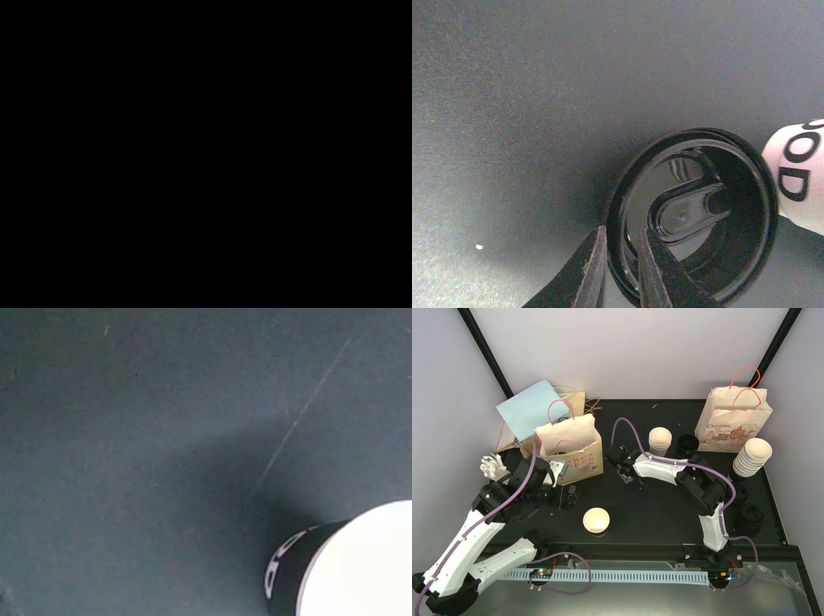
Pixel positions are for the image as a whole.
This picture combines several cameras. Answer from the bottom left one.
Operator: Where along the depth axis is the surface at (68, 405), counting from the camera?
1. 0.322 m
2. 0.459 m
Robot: 1
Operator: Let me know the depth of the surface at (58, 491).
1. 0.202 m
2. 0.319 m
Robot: 2
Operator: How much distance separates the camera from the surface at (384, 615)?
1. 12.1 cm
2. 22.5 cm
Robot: 2
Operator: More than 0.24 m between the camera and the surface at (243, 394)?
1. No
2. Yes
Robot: 2
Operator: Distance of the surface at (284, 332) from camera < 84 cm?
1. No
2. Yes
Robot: 2
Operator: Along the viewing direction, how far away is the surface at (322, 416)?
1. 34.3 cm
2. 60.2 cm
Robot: 1
